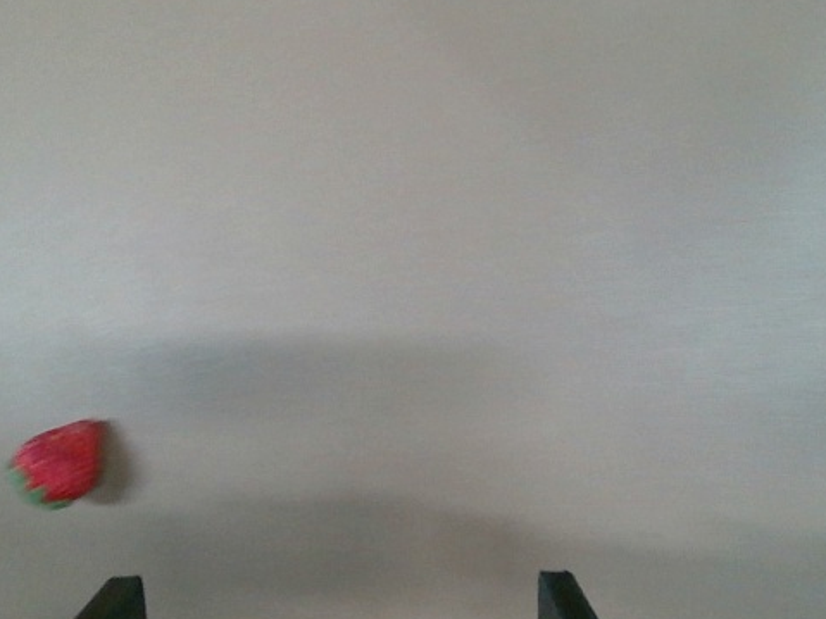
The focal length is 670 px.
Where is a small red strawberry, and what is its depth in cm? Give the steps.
Pixel: (56, 468)
Endpoints: (13, 483), (99, 454)
Size in the image = sqrt((99 - 13)^2 + (483 - 454)^2) = 91 px
True size: about 3.5 cm
Distance = focal length * true size / size in the image = 670 * 3.5 / 91 = 25.8 cm
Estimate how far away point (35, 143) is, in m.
0.29
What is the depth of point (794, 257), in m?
0.23
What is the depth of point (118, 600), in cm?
13.6
